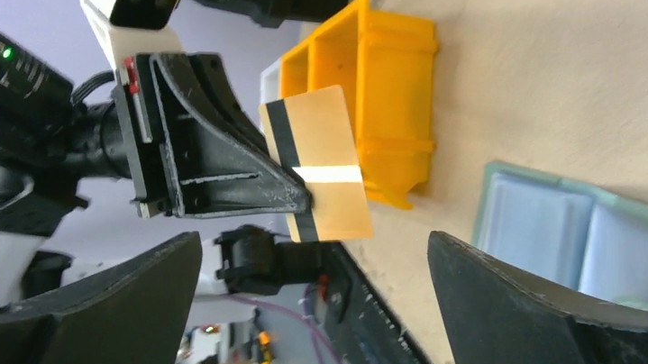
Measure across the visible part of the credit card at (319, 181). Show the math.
Real size: about 8.3 cm
Edges: (300, 94), (333, 239)
Apparent size = sqrt((333 - 300)^2 + (239 - 94)^2) = 149 px
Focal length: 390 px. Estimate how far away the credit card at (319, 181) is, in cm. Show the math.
Distance = focal length * real size / apparent size = 390 * 8.3 / 149 = 21.7 cm
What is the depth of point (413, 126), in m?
0.345
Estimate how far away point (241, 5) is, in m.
0.480
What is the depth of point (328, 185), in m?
0.220
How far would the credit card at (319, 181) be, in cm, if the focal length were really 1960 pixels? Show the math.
Distance = focal length * real size / apparent size = 1960 * 8.3 / 149 = 109.2 cm
